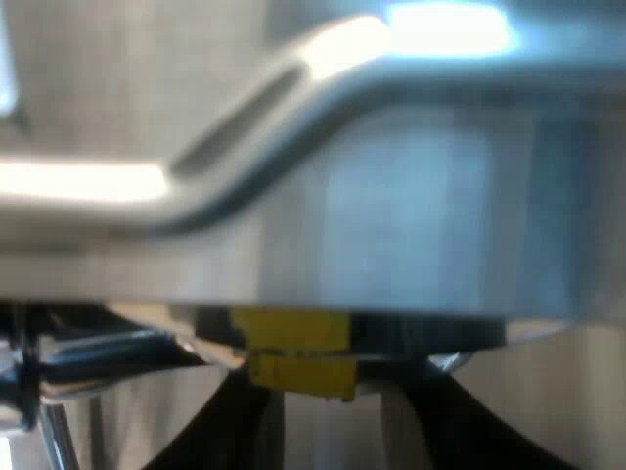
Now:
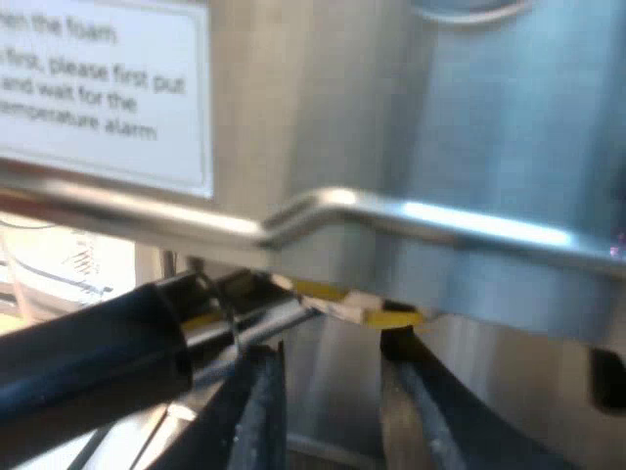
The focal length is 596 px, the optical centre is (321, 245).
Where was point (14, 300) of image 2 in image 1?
out of view
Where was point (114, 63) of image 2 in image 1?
out of view
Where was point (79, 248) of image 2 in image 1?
out of view
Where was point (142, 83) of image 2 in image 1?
out of view
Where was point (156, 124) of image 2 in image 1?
out of view
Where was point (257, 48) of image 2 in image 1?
out of view
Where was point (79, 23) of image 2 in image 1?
out of view
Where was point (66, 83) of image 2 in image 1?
out of view
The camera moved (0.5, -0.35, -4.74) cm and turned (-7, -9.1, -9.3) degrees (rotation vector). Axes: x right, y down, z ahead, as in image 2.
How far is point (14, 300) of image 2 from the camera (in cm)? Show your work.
Same point in image 1: out of view, so can't triangulate
Depth ≈ 40.3 cm
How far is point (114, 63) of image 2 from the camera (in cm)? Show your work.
Same point in image 1: out of view, so can't triangulate
Depth ≈ 7.6 cm
